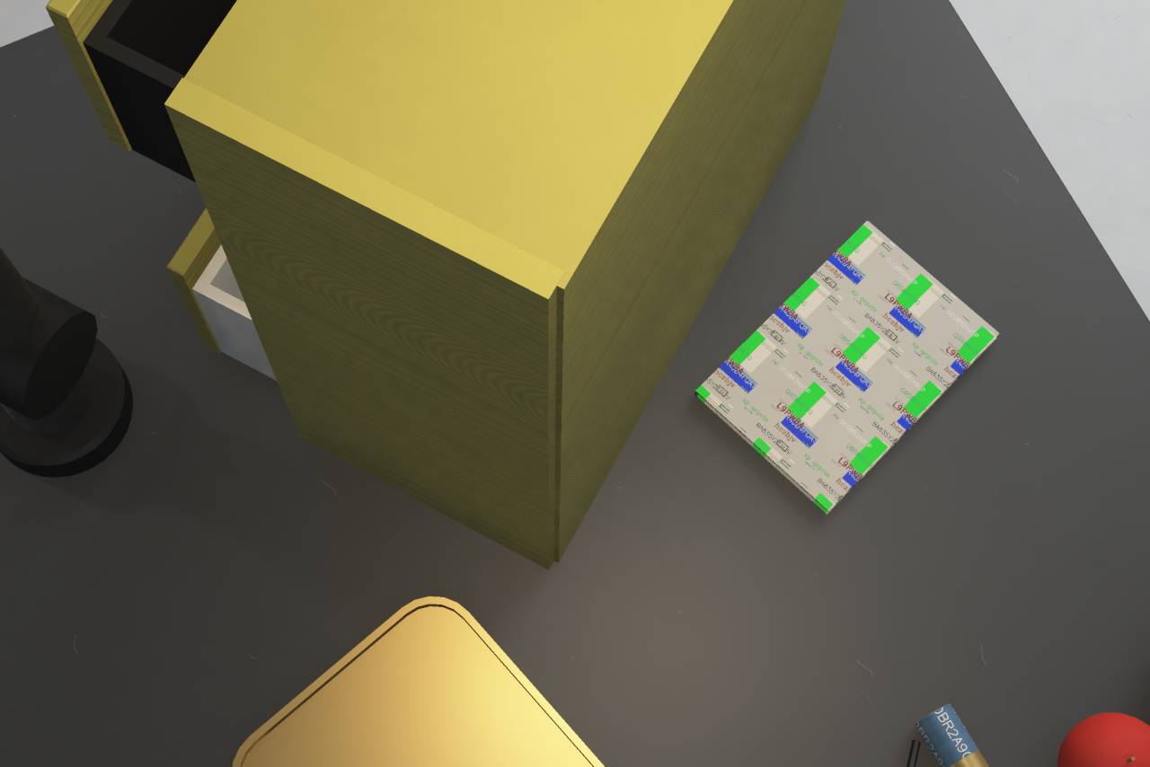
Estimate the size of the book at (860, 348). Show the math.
Real size ≈ 17.8 cm
Edges: (760, 453), (931, 275)
Apparent size = √((931 - 760)² + (453 - 275)²) = 247 px
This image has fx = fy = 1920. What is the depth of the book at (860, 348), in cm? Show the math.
Depth = focal length × real size / apparent size = 1920 × 17.8 / 247 = 138.4 cm
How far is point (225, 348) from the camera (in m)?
1.28
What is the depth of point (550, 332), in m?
0.85
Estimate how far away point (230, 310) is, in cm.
119.0
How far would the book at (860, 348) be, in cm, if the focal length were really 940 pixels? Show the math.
Depth = focal length × real size / apparent size = 940 × 17.8 / 247 = 67.7 cm
